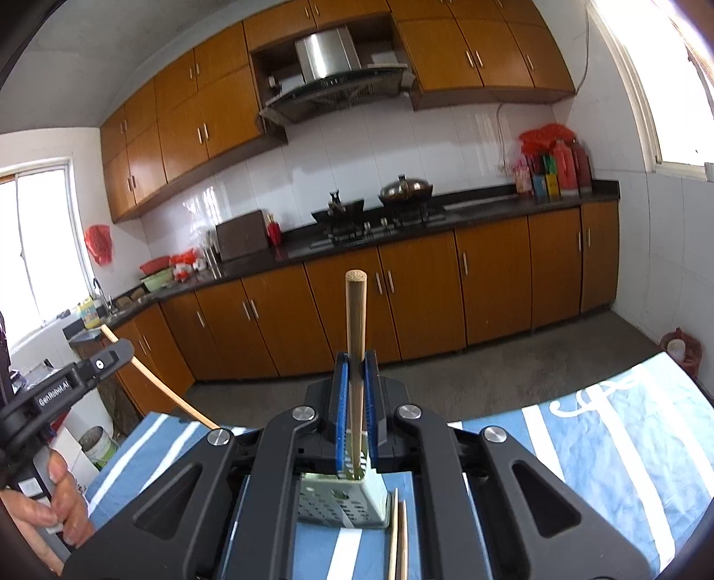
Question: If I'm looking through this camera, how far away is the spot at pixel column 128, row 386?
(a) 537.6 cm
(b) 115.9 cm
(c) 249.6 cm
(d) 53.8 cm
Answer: b

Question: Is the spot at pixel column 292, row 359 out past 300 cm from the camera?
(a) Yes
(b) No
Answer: b

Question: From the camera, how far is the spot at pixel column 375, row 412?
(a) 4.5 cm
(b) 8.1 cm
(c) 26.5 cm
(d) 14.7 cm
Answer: b

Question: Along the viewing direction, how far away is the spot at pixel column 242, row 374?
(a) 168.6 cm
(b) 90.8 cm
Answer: a

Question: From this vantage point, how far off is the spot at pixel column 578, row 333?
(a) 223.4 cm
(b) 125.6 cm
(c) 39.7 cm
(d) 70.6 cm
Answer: b

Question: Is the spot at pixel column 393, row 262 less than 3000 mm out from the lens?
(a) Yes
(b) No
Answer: a

